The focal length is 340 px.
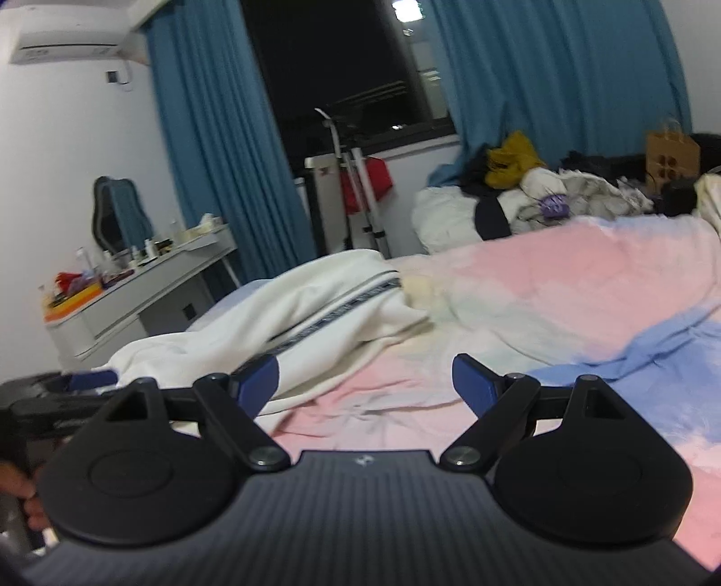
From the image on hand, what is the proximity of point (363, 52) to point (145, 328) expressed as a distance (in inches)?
77.78

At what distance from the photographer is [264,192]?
1.825 m

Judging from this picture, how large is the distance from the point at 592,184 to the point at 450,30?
36.97 inches

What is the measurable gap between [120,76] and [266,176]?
4.478ft

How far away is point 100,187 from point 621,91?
2784 mm

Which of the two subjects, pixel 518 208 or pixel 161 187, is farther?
pixel 161 187

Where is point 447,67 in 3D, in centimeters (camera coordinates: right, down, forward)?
(35.1, -95.8, 124.1)

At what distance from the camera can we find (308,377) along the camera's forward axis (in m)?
0.405

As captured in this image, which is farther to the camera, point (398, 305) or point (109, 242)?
point (109, 242)

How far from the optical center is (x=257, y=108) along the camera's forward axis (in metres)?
1.625

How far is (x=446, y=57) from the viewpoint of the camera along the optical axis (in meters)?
1.224

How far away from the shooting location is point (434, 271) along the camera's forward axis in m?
0.604

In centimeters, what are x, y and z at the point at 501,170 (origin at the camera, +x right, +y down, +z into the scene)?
(49.9, -42.2, 113.5)

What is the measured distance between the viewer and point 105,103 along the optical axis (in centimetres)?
137.0

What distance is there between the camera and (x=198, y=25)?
4.789 feet

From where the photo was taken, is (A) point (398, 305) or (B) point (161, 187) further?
(B) point (161, 187)

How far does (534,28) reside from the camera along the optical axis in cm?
110.7
